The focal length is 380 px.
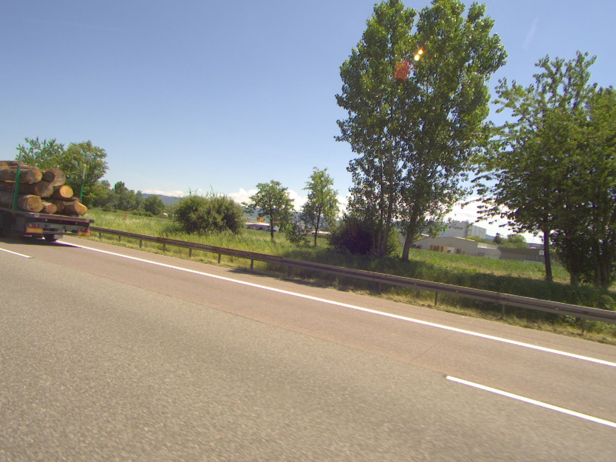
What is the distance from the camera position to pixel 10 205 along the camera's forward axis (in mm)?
16180

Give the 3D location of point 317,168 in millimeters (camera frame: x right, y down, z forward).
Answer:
(640, -3797, 24293)

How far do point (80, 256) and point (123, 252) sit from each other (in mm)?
4022

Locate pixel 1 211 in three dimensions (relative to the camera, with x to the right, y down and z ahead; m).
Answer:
(-12.70, -0.79, 16.01)

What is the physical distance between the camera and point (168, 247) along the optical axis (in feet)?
72.7

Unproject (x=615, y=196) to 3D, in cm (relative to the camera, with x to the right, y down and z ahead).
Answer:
(1152, -124, 1406)

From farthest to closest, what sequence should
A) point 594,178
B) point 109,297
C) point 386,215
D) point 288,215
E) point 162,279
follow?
point 288,215
point 386,215
point 594,178
point 162,279
point 109,297

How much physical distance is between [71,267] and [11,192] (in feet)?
28.9

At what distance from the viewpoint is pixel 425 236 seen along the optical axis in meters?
18.3

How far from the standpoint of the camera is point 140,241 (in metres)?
20.9

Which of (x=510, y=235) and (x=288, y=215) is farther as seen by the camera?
(x=288, y=215)

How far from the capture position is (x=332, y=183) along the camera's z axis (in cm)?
2434

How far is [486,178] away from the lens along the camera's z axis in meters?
16.6

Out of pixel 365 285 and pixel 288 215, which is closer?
pixel 365 285

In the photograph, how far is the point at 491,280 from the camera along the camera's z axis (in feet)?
48.6

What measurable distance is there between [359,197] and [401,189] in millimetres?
2269

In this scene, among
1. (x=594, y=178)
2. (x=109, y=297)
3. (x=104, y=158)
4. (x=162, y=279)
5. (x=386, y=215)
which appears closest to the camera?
(x=109, y=297)

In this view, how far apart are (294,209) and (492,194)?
1193 cm

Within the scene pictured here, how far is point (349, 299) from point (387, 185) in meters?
9.23

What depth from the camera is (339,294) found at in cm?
1237

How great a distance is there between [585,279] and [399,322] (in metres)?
12.1

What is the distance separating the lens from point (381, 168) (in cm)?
2026

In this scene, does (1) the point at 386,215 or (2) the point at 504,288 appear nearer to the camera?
(2) the point at 504,288
